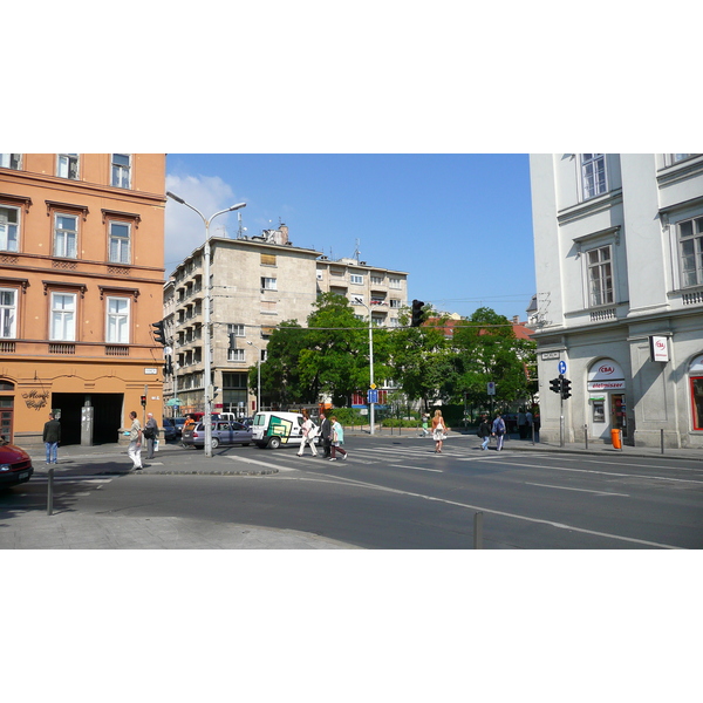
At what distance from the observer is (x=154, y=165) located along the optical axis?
3042cm

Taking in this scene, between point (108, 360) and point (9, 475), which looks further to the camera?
point (108, 360)

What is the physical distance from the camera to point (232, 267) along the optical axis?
6394 cm

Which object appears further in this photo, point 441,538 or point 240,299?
point 240,299

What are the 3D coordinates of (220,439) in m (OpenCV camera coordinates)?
(-6.70, 4.54, 30.02)

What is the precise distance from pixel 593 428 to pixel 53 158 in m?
28.2

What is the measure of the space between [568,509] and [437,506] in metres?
2.38

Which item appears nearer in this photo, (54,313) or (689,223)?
(689,223)

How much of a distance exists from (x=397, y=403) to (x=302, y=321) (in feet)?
65.5

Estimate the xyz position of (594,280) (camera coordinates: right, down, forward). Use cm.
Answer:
(1131, -330, 2720)

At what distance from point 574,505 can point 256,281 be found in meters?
57.5

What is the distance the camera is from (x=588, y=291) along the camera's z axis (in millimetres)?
27375

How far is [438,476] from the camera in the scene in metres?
16.2

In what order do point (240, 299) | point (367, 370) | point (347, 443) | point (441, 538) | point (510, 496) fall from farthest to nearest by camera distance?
1. point (240, 299)
2. point (367, 370)
3. point (347, 443)
4. point (510, 496)
5. point (441, 538)

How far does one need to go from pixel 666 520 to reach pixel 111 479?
13.7 metres

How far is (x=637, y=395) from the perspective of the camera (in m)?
24.2

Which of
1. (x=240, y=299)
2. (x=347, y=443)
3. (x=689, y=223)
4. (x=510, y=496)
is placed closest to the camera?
(x=510, y=496)

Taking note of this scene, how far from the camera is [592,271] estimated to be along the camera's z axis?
27.3 meters

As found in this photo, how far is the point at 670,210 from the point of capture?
23016 millimetres

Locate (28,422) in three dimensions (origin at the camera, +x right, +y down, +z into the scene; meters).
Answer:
(-14.76, 3.24, 26.75)

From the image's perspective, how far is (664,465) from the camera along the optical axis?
1819 centimetres

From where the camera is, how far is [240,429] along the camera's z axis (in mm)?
30578

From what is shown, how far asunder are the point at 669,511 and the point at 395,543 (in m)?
5.39
